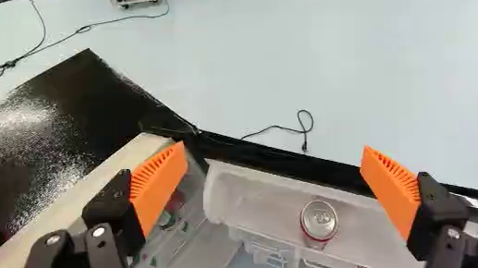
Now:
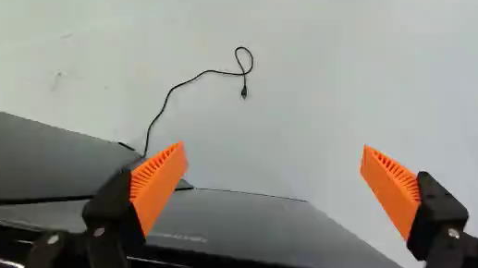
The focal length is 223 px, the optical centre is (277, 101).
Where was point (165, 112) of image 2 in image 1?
hidden
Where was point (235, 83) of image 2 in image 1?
[297, 138]
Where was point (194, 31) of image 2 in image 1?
[265, 95]
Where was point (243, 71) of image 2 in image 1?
[304, 129]
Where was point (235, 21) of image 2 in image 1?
[298, 90]
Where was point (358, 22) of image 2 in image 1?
[406, 99]
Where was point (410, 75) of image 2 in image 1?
[463, 148]
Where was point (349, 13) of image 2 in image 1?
[397, 91]
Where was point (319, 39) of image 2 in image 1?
[371, 109]
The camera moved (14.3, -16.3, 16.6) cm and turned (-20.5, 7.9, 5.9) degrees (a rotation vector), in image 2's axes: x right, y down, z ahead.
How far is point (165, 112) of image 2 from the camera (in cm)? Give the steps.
In image 1: hidden, so can't triangulate
Depth ≈ 105.9 cm
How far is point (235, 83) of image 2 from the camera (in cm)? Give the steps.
In image 1: (297, 138)
Lens distortion: small
Without the rotation = (297, 138) rotated by (20.5, -7.9, -5.9) degrees = (265, 57)
Parallax in x = 265 − 235 = 30 px
Pixels from centre = 265 − 277 = -12 px
Depth = (focal length × move right − pixels from centre × move ahead) / parallax = (223 × 14.3 − (-12) × 16.6) / 30 = (3188.9 − (-199.2)) / 30 = 3388.1 / 30 = 112.9 cm
